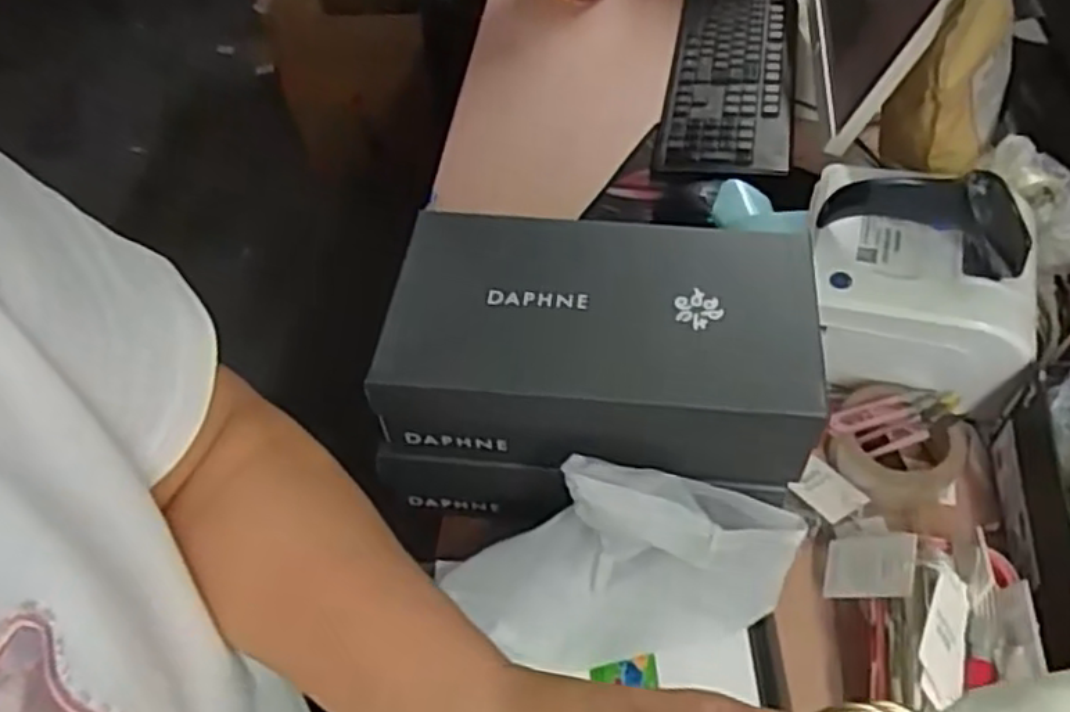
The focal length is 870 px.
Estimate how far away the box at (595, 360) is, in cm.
63.3
